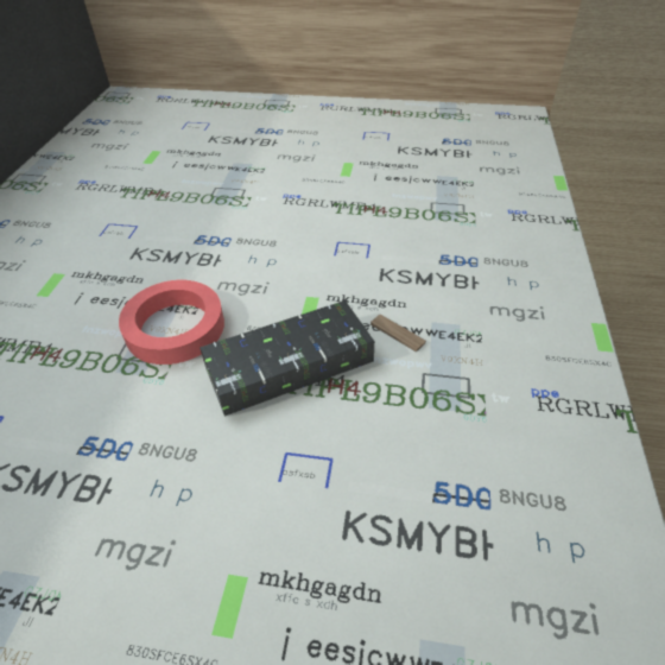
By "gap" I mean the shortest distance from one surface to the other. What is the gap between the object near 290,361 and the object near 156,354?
about 0.020 m

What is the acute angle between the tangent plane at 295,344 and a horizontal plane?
about 0°

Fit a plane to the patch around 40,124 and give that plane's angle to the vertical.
about 0°

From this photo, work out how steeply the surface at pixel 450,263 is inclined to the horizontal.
about 0°

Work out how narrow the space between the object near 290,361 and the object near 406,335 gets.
about 0.022 m

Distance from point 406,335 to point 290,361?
about 0.139 m

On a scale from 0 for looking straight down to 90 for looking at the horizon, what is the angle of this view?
about 44°

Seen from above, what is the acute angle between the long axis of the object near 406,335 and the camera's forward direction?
about 47°

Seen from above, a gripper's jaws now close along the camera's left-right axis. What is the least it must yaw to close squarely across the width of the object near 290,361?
about 66°

